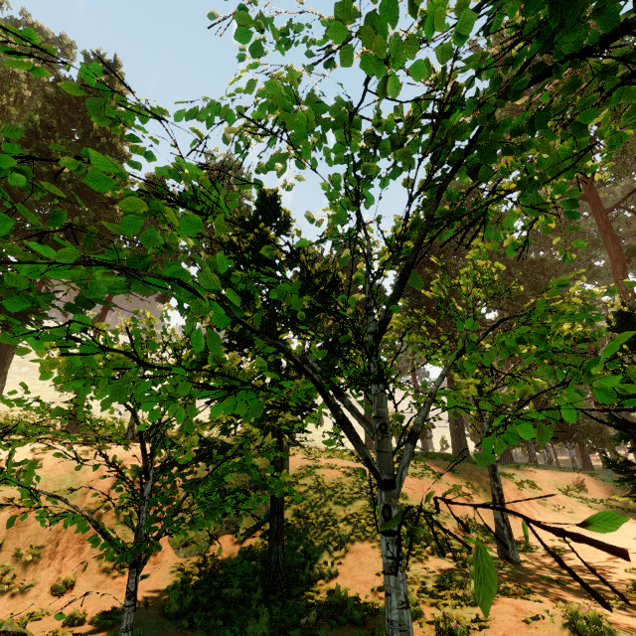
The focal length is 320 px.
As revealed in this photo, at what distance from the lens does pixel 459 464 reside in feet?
70.1

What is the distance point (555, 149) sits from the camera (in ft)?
14.6

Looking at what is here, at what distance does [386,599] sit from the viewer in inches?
104

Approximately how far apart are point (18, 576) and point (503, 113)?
4669cm

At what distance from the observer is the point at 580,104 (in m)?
2.77

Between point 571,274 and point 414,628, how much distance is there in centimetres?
1220

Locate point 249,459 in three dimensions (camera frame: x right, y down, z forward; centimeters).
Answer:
(-95, 197, 443)

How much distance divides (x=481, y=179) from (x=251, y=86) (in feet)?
9.33

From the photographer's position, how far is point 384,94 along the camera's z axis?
1.60m

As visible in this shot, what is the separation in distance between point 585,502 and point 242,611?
69.0 feet

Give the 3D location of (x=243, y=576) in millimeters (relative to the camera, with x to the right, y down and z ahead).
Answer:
(-2355, 8236, 10117)

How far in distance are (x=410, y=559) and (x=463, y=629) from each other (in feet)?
12.3

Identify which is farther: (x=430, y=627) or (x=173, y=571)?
(x=173, y=571)

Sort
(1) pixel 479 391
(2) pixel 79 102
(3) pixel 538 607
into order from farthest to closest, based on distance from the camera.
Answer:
(2) pixel 79 102 > (1) pixel 479 391 > (3) pixel 538 607

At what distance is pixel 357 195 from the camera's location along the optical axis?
2.30 metres

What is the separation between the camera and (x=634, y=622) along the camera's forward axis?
729 centimetres

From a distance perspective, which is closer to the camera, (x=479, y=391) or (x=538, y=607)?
(x=538, y=607)

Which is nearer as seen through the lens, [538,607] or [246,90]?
[246,90]

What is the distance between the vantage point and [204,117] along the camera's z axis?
3900 millimetres

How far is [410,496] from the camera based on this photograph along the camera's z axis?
16.0 metres

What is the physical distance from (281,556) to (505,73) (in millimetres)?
11560

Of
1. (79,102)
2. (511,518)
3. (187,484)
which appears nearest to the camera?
(187,484)

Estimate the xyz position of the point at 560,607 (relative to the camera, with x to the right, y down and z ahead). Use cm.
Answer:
(444, 529, 581)
